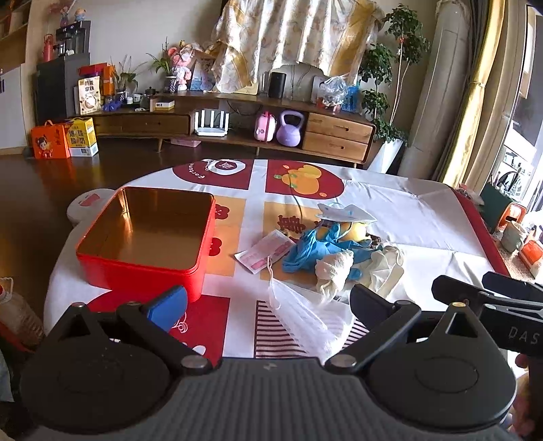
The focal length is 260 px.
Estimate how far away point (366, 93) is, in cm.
174.6
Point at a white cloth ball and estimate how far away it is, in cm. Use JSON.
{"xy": [334, 271], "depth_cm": 34.6}
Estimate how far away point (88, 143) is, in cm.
159.5
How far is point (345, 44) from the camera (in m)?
1.524
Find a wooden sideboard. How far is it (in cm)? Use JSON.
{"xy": [237, 125], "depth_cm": 199.2}
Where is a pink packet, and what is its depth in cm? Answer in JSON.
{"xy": [265, 251], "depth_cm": 41.9}
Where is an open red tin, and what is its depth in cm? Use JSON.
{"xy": [142, 247], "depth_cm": 38.9}
